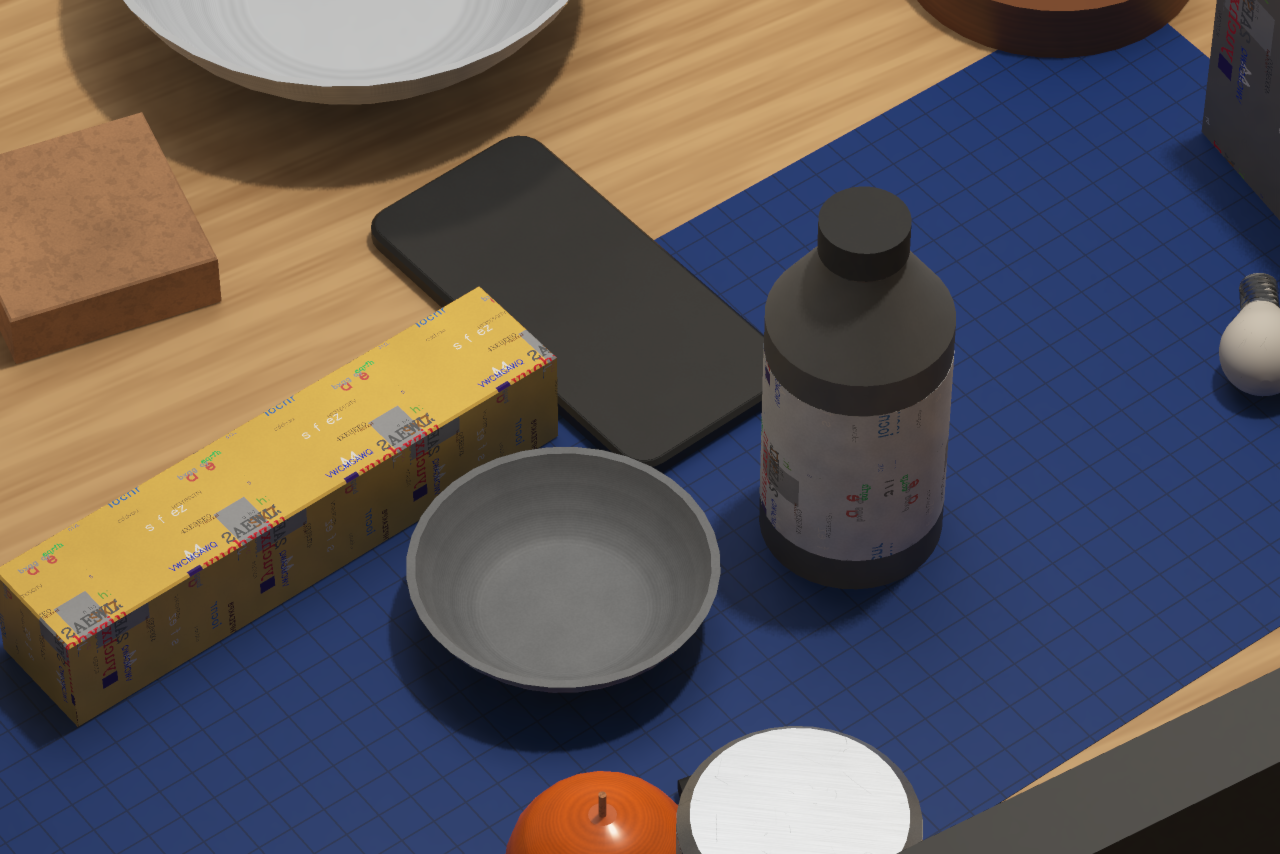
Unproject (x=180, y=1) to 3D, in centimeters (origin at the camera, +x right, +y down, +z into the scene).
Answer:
(-17.0, -15.8, 192.5)

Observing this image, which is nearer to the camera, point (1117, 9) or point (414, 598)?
point (414, 598)

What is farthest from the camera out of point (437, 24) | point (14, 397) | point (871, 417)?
point (437, 24)

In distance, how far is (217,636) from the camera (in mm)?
1737

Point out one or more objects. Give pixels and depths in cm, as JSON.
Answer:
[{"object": "bottle", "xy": [856, 400], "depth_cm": 168.4}, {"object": "box", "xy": [274, 505], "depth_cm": 172.5}]

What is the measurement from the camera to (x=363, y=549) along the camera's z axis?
1.76 m

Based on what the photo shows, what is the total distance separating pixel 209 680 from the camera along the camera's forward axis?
173.0cm

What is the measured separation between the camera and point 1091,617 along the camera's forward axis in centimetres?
174.8

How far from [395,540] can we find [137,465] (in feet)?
0.32

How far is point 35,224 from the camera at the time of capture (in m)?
1.84

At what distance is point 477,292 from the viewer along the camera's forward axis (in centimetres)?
178.9

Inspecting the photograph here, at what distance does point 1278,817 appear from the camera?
106.7 centimetres

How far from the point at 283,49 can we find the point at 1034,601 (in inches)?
14.68

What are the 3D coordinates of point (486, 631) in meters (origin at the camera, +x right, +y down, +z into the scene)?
(-0.051, 0.068, 1.738)

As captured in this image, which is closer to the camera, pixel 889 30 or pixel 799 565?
pixel 799 565

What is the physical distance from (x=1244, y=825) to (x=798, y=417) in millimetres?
649

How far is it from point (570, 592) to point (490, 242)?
0.16 m

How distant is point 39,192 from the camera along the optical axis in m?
1.85
